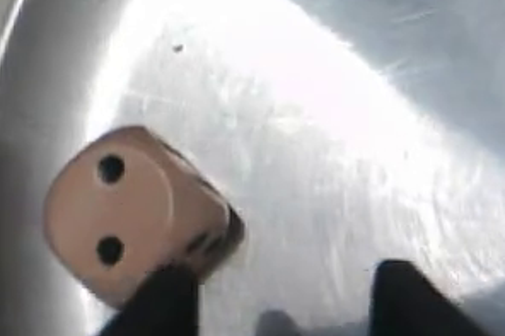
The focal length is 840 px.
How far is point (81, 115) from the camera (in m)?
0.19
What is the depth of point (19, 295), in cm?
17.9
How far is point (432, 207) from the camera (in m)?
0.17
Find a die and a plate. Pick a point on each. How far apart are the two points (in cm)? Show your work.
Die: at (128, 212), depth ≈ 16.8 cm
Plate: at (461, 9), depth ≈ 18.4 cm
Difference in the image plane ≈ 8.3 cm
Depth difference = 18.4 − 16.8 = 1.6 cm
Straight-line distance = √(difference in the image plane² + depth difference²) = √(8.3² + 1.6²) = 8.5 cm
